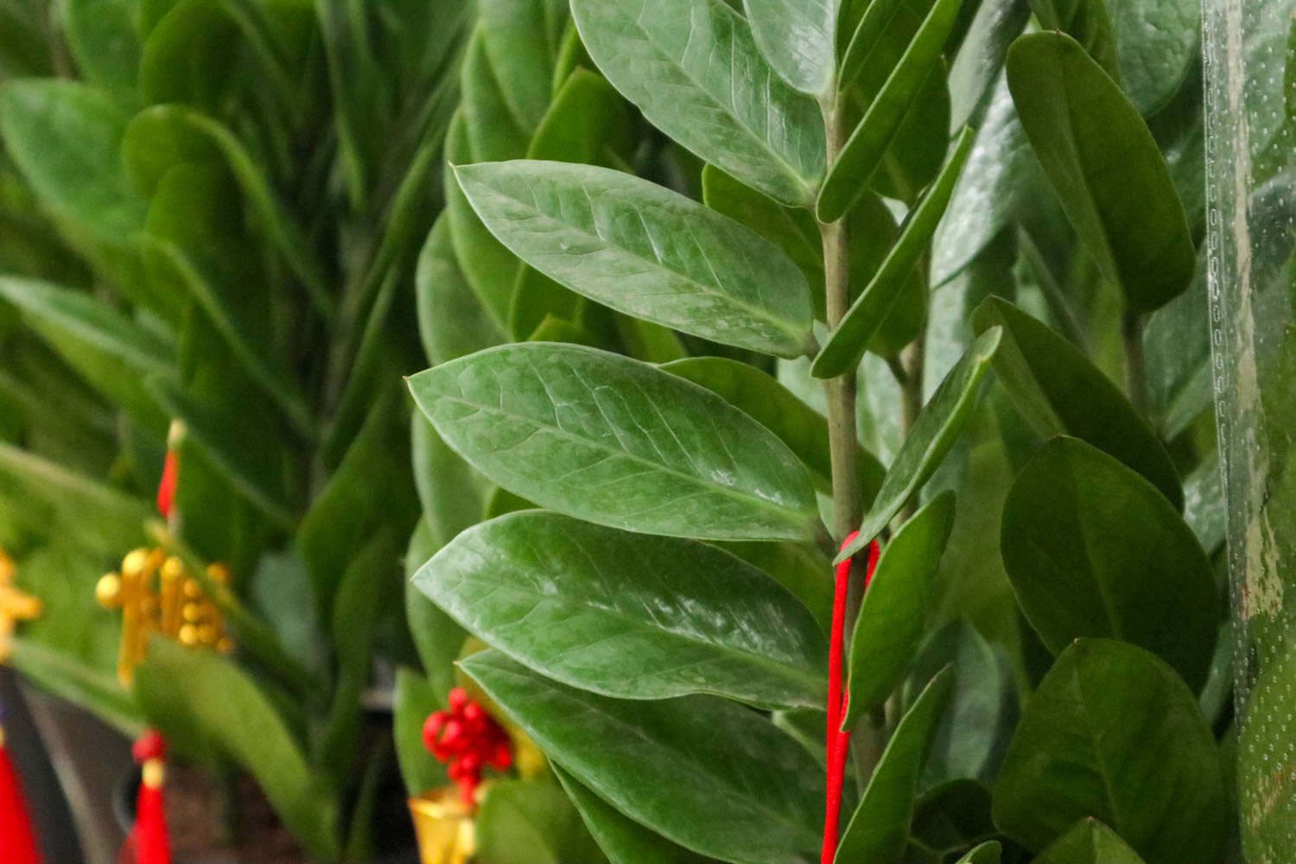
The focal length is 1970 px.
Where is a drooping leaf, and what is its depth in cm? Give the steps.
Pixel: (616, 443)
Edge pixels: (409, 381), (814, 505)
Size in the image = sqrt((814 - 409)^2 + (505 - 381)^2) = 424 px
Real size: about 7.6 cm
Depth = focal length * real size / size in the image = 1970 * 7.6 / 424 = 35.3 cm
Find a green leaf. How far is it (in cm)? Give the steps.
Pixel: (627, 612)
Edge pixels: (425, 565), (826, 662)
Size in the image = sqrt((826 - 425)^2 + (662 - 565)^2) = 413 px
Real size: about 7.5 cm
Depth = focal length * real size / size in the image = 1970 * 7.5 / 413 = 35.8 cm
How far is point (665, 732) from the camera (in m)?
0.374
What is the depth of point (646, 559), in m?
0.366
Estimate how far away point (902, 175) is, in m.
0.379
